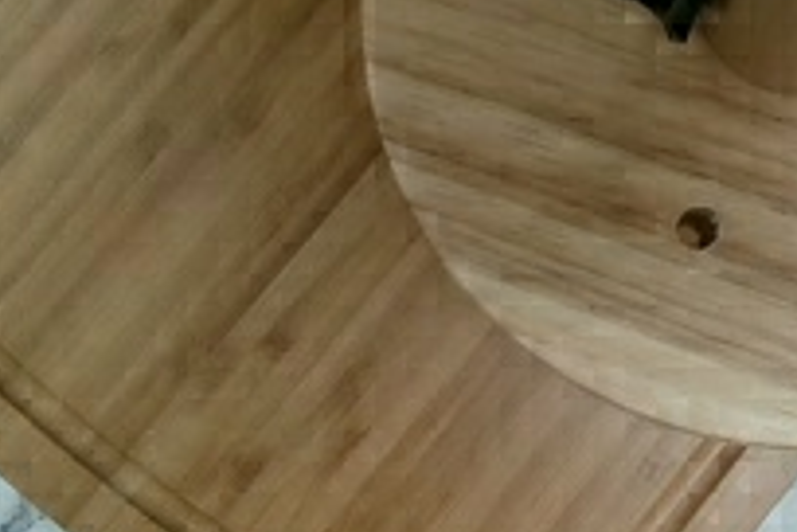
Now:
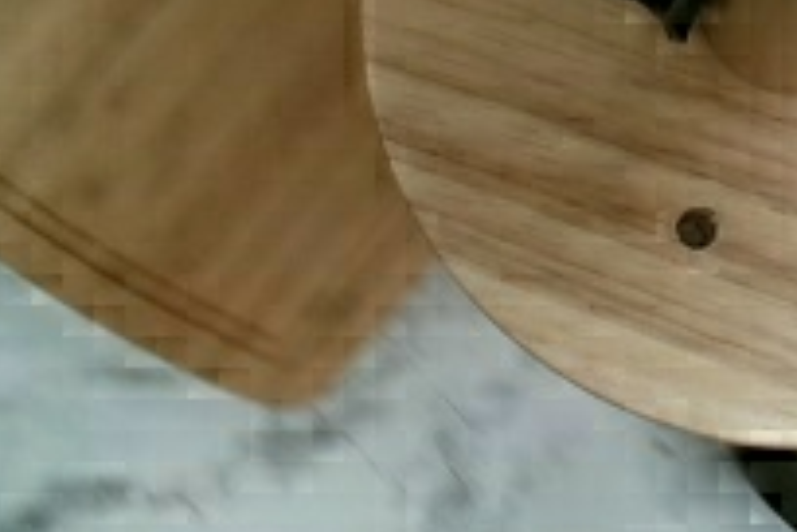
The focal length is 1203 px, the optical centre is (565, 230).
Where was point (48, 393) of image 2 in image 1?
out of view
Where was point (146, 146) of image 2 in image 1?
[321, 407]
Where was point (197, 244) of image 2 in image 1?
out of view
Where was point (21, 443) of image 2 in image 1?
out of view
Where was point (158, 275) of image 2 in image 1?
out of view
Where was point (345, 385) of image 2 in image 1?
out of view
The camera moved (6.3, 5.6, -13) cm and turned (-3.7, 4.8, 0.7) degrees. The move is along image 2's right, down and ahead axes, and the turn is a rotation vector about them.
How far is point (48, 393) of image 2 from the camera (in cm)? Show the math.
Match in image 1: out of view, so can't triangulate
Depth ≈ 44.5 cm
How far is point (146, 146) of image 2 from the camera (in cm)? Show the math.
Match in image 1: (321, 407)
Lens distortion: small
With the camera's turn undone = (321, 407) rotated by (3.7, -4.8, -0.7) degrees = (218, 335)
Parallax in y = 335 - 146 = 189 px
Pixels from centre = 335 - 230 = 105 px
Depth = (focal length * move down - pixels from centre * move ahead) / parallax = (1203 * 5.6 - 105 * (-13)) / 189 = (6736.8 - (-1365)) / 189 = 8101.8 / 189 = 42.9 cm
